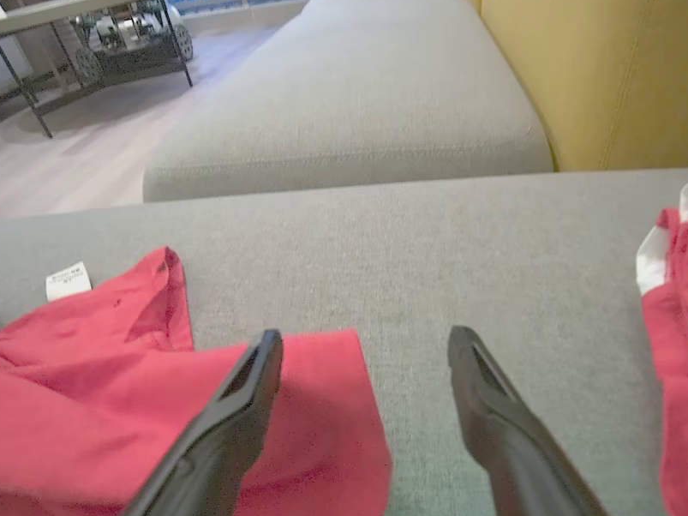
(1) I want to know how far pixel <451, 195> is from the cloth at <23, 408>. Use mm.
Solution: 272
(2) Pixel <681, 371> is how far from pixel <607, 15> in mm?
Solution: 360
(3) I'd like the distance from the camera to pixel <607, 15>. Use mm.
Solution: 371
(4) distance camera pixel <610, 276>
Use mm.
Solution: 222
(5) Distance, pixel <69, 81> to pixel <610, 276> in mm?
Solution: 3029
